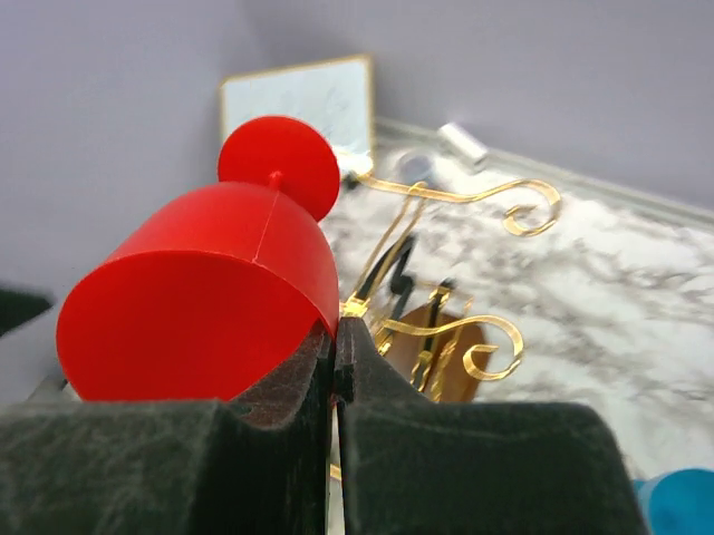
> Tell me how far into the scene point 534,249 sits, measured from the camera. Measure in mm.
Depth: 650 mm.
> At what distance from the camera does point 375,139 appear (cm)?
Looks like 84.9 cm.
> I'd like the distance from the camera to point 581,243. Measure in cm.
That's 63.5 cm.
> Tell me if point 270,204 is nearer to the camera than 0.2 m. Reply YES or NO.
YES.
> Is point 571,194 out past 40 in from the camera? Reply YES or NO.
NO.
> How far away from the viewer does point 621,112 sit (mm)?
That's 570 mm.
